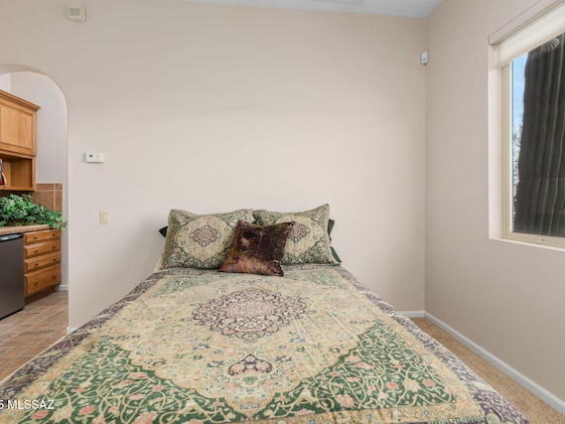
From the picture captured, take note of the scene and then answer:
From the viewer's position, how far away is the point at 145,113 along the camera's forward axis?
2.69 m

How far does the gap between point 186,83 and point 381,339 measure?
253cm

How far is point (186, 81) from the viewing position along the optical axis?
2.73 m

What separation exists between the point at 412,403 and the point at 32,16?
11.8 ft

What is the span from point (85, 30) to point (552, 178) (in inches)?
139

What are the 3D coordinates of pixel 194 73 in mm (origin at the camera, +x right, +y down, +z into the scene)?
(-758, -1186, 2731)

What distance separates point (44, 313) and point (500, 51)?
461 centimetres

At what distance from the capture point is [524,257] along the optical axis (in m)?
1.90

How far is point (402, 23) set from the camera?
291 cm

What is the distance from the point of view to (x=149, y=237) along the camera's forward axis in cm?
271

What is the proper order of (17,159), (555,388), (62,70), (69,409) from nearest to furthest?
(69,409), (555,388), (62,70), (17,159)

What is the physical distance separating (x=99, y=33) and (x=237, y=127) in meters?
1.35

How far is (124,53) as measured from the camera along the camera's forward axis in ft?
8.74

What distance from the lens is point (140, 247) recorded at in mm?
2711

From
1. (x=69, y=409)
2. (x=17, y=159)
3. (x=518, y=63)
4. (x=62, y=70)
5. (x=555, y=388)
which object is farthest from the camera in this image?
(x=17, y=159)

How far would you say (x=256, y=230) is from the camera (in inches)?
87.9

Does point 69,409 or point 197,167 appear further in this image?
point 197,167

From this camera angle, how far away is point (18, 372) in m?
0.90

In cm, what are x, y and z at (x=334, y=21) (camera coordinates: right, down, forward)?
(47, -172, 285)

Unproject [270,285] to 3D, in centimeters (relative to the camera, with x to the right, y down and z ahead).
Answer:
(-7, 41, 178)

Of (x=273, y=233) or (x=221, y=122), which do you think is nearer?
(x=273, y=233)

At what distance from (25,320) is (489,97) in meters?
4.40

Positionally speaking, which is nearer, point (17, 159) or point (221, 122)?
point (221, 122)
